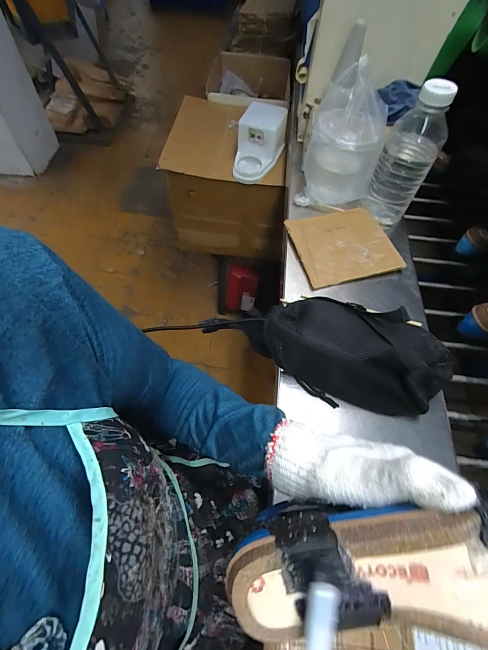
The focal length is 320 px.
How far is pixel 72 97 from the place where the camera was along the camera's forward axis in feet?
7.08

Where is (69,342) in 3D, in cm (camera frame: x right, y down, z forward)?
(-9.8, 1.0, 18.0)

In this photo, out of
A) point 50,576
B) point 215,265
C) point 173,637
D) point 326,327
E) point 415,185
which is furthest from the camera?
point 215,265

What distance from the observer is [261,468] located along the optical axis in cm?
26.9

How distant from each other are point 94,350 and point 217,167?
0.73 m

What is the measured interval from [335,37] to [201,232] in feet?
1.86

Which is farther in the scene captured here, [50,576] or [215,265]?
[215,265]

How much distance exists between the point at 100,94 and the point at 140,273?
5.306 feet

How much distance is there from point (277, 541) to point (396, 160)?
0.62 meters

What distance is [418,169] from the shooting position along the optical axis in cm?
56.8

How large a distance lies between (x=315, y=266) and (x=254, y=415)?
1.201 ft

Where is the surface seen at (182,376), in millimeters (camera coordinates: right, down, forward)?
(-67, 57, 352)

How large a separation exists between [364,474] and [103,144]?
249.9cm

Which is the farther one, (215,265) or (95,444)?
(215,265)

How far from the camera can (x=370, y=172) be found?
612mm

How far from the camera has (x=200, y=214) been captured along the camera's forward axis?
0.95m

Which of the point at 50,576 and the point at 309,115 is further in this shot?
the point at 309,115

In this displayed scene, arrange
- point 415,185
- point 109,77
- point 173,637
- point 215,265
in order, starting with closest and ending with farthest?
point 173,637 < point 415,185 < point 215,265 < point 109,77

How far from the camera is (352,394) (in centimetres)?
44.0

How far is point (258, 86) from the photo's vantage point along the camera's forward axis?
127.3 cm

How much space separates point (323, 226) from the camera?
621 mm

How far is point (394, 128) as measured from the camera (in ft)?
1.86

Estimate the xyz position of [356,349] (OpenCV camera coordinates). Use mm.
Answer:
(140, 30, 401)
